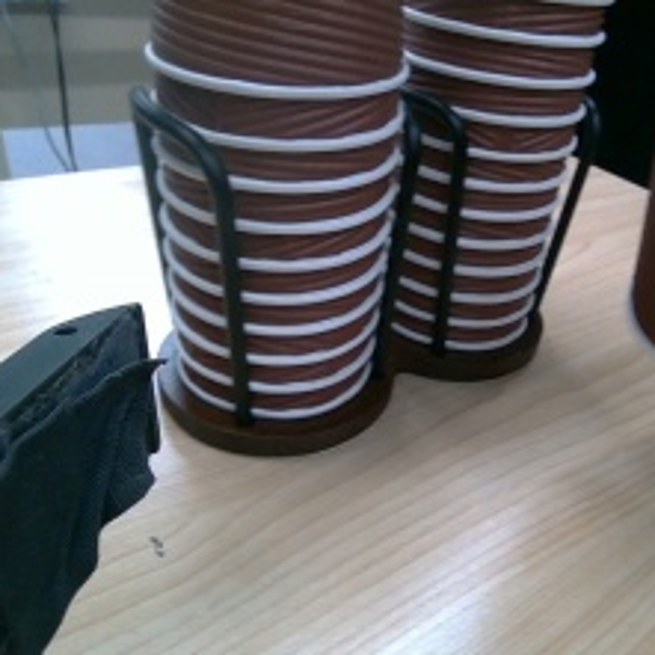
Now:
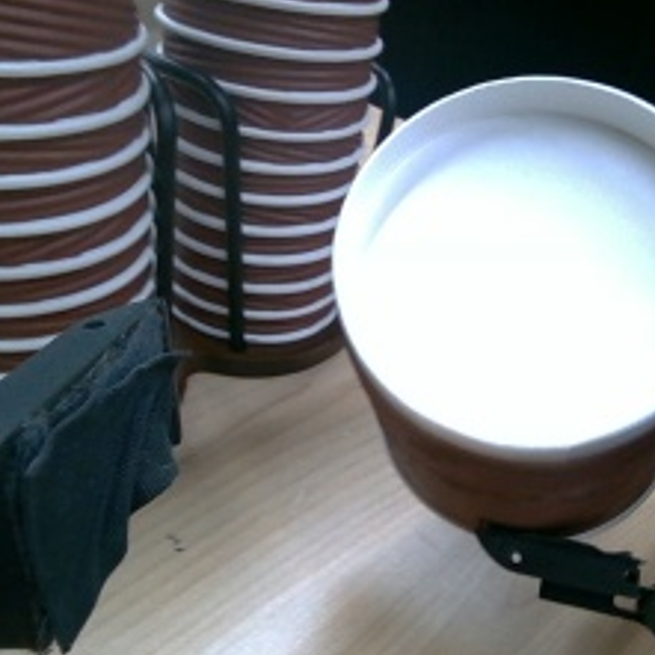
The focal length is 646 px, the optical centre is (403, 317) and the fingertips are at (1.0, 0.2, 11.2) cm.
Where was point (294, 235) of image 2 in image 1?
[502, 249]
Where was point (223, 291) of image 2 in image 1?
[433, 300]
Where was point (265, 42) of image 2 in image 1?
[498, 72]
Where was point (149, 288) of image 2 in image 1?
[378, 292]
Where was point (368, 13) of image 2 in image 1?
[587, 45]
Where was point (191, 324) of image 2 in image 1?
[396, 330]
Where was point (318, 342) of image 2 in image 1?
[511, 352]
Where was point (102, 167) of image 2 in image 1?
[367, 178]
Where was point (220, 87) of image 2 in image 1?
[456, 113]
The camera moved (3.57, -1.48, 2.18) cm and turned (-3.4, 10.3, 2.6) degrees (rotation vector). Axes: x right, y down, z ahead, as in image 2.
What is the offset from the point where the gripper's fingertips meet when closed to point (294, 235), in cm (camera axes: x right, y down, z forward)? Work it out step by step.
Match in image 1: (502, 249)
Lens distortion: small
Without the rotation = (502, 249) rotated by (3.4, -10.3, -2.6) degrees = (381, 209)
Parallax in x = 381 − 294 = 87 px
Pixels from centre = 381 − 403 = -22 px
Depth = (focal length × move right − pixels from centre × move ahead) ÷ parallax = (646 × 3.57 − (-22) × 2.18) ÷ 87 = (2306.22 − (-47.96)) ÷ 87 = 2354.18 ÷ 87 = 27.1 cm
Right of the camera = (x − centre x) × depth ÷ focal length = (294 − 403) × 27.1 ÷ 646 = -4.6 cm
Down from the camera = (y − centre y) × depth ÷ focal length = (235 − 317) × 27.1 ÷ 646 = -3.4 cm
From the fingertips = (right, down, depth) − fingertips = (-4.6, -3.4, 27.1) − (1.0, 0.2, 11.2) = (-5.6, -3.6, 15.9) cm
Is that point where the fingertips would close? no
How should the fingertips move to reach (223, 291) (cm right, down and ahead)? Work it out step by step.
Match in image 1: (433, 300)
Lens distortion: small
Without the rotation = (433, 300) rotated by (3.4, -10.3, -2.6) degrees = (315, 262)
Parallax in x = 315 − 223 = 92 px
Pixels from centre = 315 − 403 = -88 px
Depth = (focal length × move right − pixels from centre × move ahead) ÷ parallax = (646 × 3.57 − (-88) × 2.18) ÷ 92 = (2306.22 − (-191.84)) ÷ 92 = 2498.06 ÷ 92 = 27.2 cm
Right of the camera = (x − centre x) × depth ÷ focal length = (223 − 403) × 27.2 ÷ 646 = -7.6 cm
Down from the camera = (y − centre y) × depth ÷ focal length = (291 − 317) × 27.2 ÷ 646 = -1.1 cm
From the fingertips = (right, down, depth) − fingertips = (-7.6, -1.1, 27.2) − (1.0, 0.2, 11.2) = (-8.6, -1.3, 16.0) cm
Is that point where the fingertips would close? no
